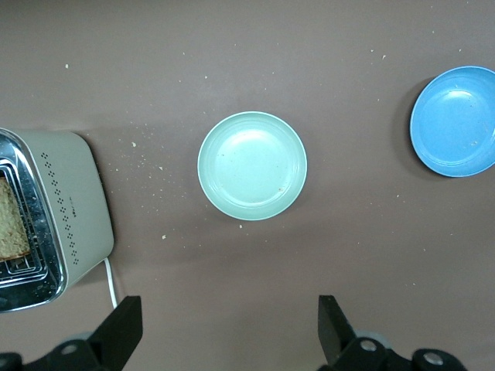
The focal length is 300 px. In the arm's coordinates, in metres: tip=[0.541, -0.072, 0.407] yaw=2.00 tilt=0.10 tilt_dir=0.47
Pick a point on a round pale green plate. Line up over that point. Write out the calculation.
Round pale green plate: at (252, 166)
Spot straight below the gripper: (243, 181)
Gap right in the picture ≈ 0.017 m
Gap up in the picture ≈ 0.028 m
Picture right, in the arm's axes = (cos(yaw), sin(yaw)) = (cos(2.00), sin(2.00)) = (-0.416, 0.909)
Picture up, in the arm's axes = (-sin(yaw), cos(yaw)) = (-0.909, -0.416)
Move = gap right × picture right + gap up × picture up = 0.017 × (-0.416, 0.909) + 0.028 × (-0.909, -0.416) = (-0.033, 0.004) m
New position = tip + move = (0.541, -0.072) + (-0.033, 0.004) = (0.508, -0.068) m
Distance to move = √((-0.033)² + 0.004²) = 0.033 m
Lined up before the move (within 0.02 m)? 0.033 ≥ 0.02, so no
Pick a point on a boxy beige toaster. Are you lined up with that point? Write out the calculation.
Boxy beige toaster: at (66, 209)
Spot straight below the gripper: (243, 181)
Gap right in the picture ≈ -0.253 m
Gap up in the picture ≈ -0.012 m
Picture right, in the arm's axes = (cos(yaw), sin(yaw)) = (cos(2.00), sin(2.00)) = (-0.416, 0.909)
Picture up, in the arm's axes = (-sin(yaw), cos(yaw)) = (-0.909, -0.416)
Move = gap right × picture right + gap up × picture up = -0.253 × (-0.416, 0.909) + (-0.012) × (-0.909, -0.416) = (0.116, -0.225) m
New position = tip + move = (0.541, -0.072) + (0.116, -0.225) = (0.657, -0.297) m
Distance to move = √(0.116² + (-0.225)²) = 0.253 m
Lined up (within 0.02 m)? 0.253 ≥ 0.02, so no
